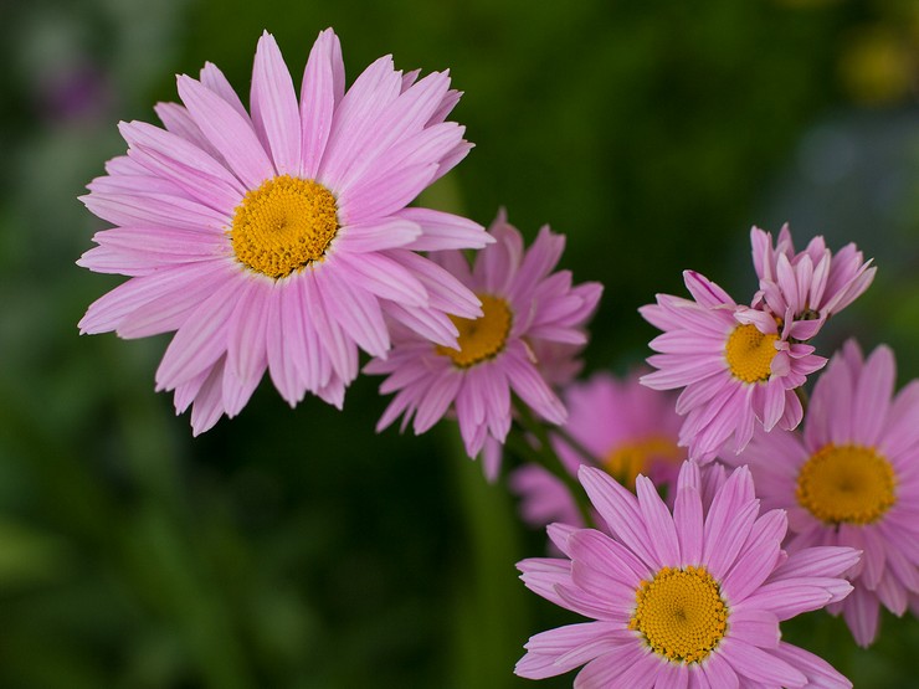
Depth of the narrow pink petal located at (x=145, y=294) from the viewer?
about 0.250m

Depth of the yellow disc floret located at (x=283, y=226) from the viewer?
about 0.260m

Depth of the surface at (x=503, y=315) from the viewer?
about 0.279m

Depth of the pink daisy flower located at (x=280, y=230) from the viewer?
about 0.259m

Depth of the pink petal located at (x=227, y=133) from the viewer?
about 0.257m

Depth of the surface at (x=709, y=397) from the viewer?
about 0.251m

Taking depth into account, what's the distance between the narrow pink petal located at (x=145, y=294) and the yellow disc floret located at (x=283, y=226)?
about 0.025m

